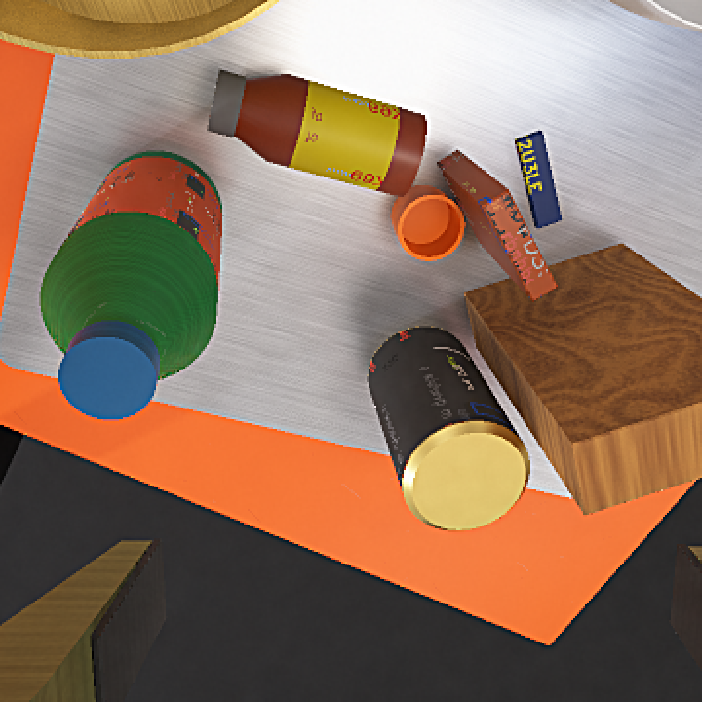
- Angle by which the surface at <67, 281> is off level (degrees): 63 deg
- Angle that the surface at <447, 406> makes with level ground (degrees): 90 deg
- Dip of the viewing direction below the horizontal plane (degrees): 63 deg
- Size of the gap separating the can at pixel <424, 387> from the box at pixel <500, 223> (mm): 57 millimetres
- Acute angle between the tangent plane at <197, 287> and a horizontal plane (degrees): 63 deg
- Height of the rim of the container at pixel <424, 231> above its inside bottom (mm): 22 millimetres
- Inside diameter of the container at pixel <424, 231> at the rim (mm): 33 millimetres
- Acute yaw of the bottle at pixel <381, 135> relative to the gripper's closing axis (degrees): 17 deg
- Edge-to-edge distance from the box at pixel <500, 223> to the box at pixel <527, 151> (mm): 20 millimetres
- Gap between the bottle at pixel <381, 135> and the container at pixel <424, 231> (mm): 6 millimetres
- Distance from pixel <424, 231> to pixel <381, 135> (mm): 78 millimetres
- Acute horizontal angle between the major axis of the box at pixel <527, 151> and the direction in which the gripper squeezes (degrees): 71 deg
